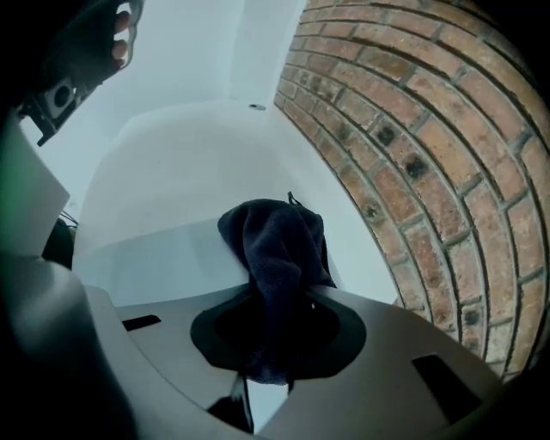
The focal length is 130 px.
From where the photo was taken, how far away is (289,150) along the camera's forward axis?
308mm

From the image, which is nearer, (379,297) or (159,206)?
(159,206)

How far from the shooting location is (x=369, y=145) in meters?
0.210

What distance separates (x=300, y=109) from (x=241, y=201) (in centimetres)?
38.1

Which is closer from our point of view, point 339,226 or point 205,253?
point 205,253

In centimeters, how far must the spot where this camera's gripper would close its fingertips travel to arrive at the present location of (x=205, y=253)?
10.6

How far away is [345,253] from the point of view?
214mm

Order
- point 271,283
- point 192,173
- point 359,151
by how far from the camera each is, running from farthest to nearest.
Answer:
point 359,151
point 192,173
point 271,283

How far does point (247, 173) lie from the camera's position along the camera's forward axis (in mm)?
238

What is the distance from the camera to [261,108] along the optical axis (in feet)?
1.349

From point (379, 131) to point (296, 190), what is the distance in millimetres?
203

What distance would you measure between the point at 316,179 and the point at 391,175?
6.05 inches

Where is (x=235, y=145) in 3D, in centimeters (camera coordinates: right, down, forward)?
(-10.2, -17.3, 26.9)

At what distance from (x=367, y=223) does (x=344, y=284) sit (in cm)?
15.1

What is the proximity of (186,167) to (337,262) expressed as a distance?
32.7 centimetres

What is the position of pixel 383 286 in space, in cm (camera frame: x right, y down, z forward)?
(20.7, 13.3, 20.3)

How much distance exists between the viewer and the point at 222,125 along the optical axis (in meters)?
0.299

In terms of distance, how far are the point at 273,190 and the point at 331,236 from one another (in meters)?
0.133

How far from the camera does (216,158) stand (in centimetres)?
23.7

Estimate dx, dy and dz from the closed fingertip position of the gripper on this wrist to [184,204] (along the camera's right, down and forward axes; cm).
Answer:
(-14.4, -7.7, 7.2)

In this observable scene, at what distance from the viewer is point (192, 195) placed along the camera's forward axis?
7.44 inches

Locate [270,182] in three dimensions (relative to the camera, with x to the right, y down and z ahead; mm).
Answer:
(-19, -72, 241)

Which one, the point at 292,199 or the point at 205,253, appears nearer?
the point at 205,253

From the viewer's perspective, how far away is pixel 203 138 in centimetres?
25.7

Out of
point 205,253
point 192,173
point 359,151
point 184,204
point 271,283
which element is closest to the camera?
point 271,283

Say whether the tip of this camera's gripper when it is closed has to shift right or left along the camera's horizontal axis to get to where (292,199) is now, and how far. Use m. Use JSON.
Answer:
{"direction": "right", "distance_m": 0.030}

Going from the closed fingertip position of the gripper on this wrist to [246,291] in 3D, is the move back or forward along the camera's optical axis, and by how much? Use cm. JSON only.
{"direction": "back", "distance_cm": 2.3}
